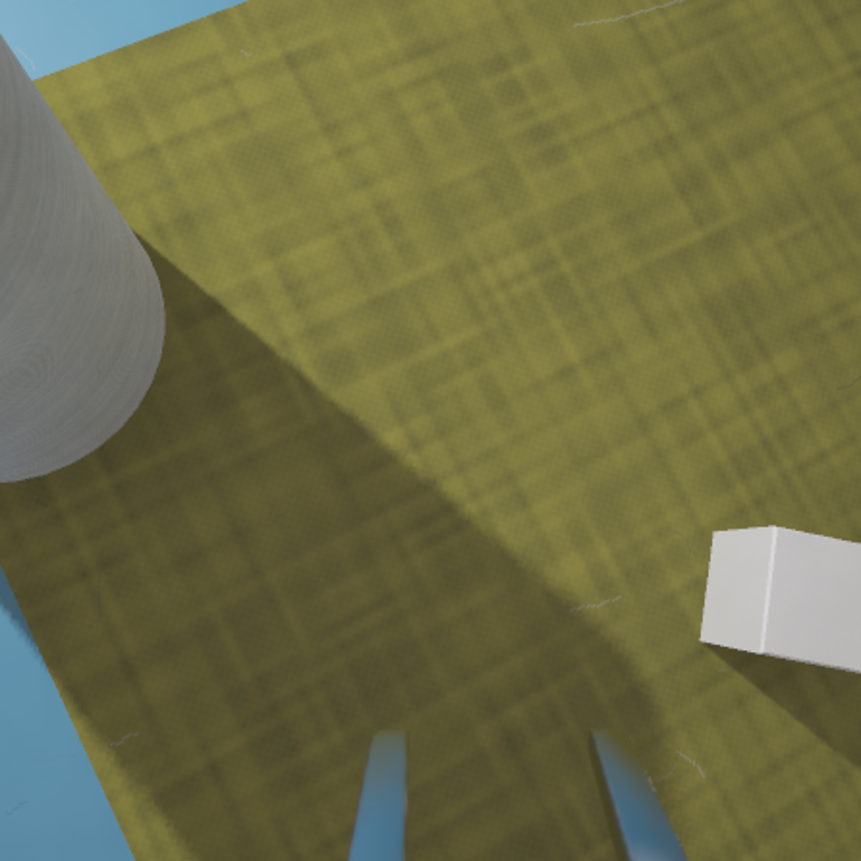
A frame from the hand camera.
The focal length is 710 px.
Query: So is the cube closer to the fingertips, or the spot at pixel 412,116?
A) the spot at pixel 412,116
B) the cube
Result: B)
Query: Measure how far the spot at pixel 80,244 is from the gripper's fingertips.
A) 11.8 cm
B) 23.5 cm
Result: A)
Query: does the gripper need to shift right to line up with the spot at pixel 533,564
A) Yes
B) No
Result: A)
